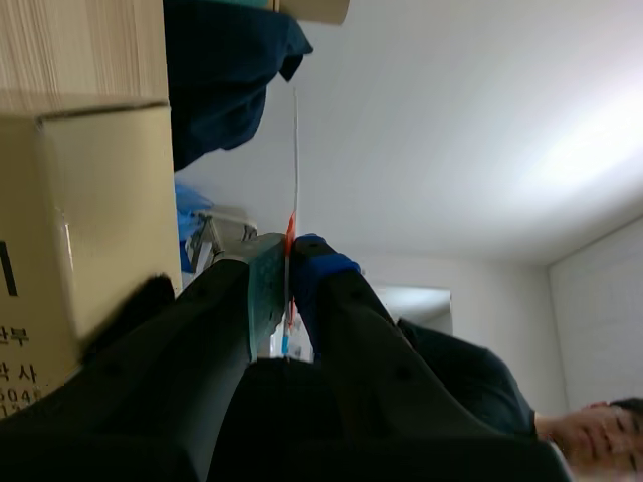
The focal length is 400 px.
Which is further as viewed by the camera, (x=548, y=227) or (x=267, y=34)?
(x=548, y=227)

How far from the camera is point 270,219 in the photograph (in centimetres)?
214.5

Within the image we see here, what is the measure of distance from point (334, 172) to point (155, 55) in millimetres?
1311

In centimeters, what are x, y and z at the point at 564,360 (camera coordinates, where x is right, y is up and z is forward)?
(137.2, -71.2, 225.6)

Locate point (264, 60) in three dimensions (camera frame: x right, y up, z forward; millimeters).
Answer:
(-81, 228, 501)

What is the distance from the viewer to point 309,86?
125.5cm

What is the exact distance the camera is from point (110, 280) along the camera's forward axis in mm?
152

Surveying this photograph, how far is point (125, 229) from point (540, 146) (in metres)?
1.557

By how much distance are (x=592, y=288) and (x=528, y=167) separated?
3.168ft

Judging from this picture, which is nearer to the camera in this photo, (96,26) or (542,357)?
(96,26)

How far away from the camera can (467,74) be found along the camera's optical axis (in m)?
1.161

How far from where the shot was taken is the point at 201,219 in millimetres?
1981

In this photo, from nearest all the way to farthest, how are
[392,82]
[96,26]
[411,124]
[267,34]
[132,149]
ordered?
[132,149]
[96,26]
[267,34]
[392,82]
[411,124]

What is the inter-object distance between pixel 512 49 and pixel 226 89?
2.982ft

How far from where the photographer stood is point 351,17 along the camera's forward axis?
3.373ft

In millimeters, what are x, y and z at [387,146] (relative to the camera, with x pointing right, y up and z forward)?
(227, 353, 1502)

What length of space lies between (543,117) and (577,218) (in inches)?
31.65

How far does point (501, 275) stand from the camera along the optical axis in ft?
8.023

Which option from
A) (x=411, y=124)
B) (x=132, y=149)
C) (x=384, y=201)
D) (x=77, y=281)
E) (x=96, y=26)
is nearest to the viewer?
(x=77, y=281)

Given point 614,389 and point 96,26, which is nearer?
point 96,26

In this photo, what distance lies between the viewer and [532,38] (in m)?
1.040

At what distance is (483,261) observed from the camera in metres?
2.465

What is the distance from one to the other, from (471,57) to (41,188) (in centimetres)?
121.8
